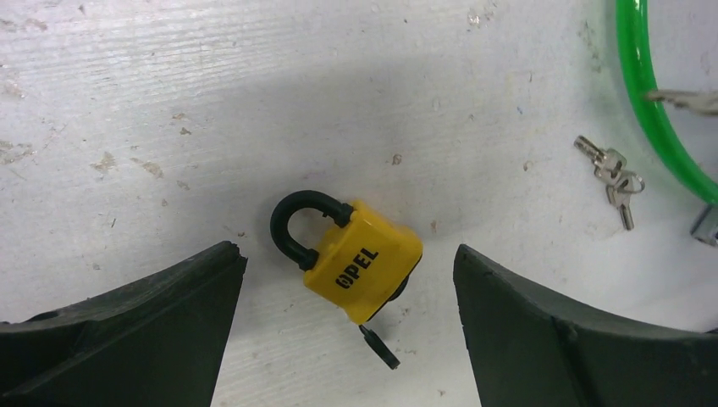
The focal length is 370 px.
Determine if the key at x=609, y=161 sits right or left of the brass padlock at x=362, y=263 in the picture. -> right
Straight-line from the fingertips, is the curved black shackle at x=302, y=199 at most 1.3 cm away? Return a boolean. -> false
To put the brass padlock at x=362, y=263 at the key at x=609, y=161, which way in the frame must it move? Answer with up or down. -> up
